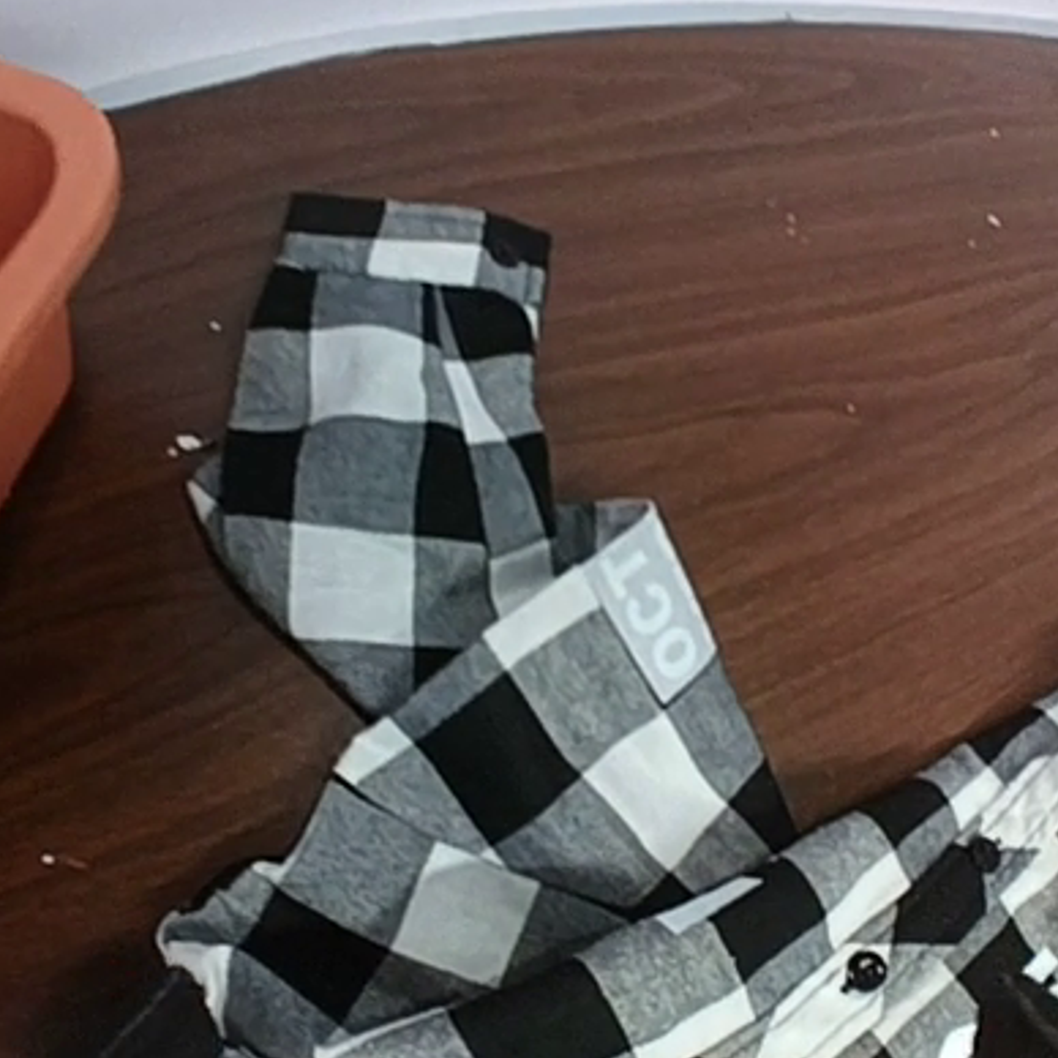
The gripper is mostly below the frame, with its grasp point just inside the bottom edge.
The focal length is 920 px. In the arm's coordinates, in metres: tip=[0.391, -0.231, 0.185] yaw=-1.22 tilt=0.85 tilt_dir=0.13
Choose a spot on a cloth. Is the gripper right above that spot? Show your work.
Cloth: pixel (503, 999)
Where the gripper would land: (449, 971)
Error right in the image ≈ 0.010 m
Error up in the image ≈ -0.005 m
Image right, in the arm's axes = (cos(yaw), sin(yaw)) = (cos(-1.22), sin(-1.22)) = (0.344, -0.939)
Image up, in the arm's axes = (-sin(yaw), cos(yaw)) = (0.939, 0.344)
Move = error right × image right + error up × image up = 0.010 × (0.344, -0.939) + (-0.005) × (0.939, 0.344) = (-0.001, -0.011) m
Target = tip + move = (0.391, -0.231) + (-0.001, -0.011) = (0.390, -0.242) m
Length of the move = √((-0.001)² + (-0.011)²) = 0.011 m
Lined up (within 0.02 m)? 0.011 < 0.02, so yes
